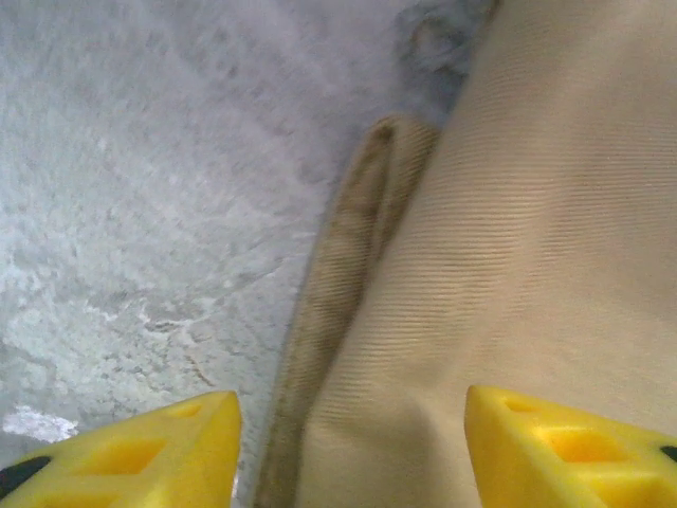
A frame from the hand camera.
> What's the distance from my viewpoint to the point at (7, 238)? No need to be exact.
Its depth is about 0.10 m.
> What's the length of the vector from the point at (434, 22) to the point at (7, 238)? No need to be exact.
The distance is about 0.14 m.
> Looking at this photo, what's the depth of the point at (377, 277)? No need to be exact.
About 0.12 m from the camera.
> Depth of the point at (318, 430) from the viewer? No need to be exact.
The camera is 0.11 m from the point at (318, 430).
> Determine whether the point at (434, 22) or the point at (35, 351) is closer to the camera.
The point at (35, 351), I think.
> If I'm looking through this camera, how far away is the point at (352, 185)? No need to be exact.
I'd estimate 0.13 m.
